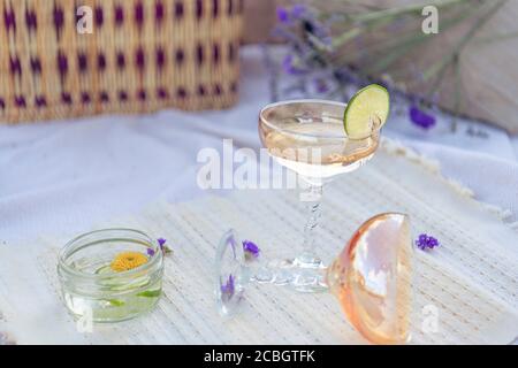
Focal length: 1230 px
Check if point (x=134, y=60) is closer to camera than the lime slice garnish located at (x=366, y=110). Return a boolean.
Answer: False
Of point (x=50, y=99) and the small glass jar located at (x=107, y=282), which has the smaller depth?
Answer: the small glass jar located at (x=107, y=282)
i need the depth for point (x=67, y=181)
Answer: The depth is 118 centimeters.
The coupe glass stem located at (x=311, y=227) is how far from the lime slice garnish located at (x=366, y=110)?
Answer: Around 11 centimeters.
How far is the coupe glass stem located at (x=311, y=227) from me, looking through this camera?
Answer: I'd estimate 100 centimeters.
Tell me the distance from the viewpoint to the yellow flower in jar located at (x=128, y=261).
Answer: Roughly 95 centimeters.
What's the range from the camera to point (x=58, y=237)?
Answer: Looks like 105 centimeters.
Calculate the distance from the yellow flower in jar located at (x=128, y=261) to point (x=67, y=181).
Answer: 25 centimeters
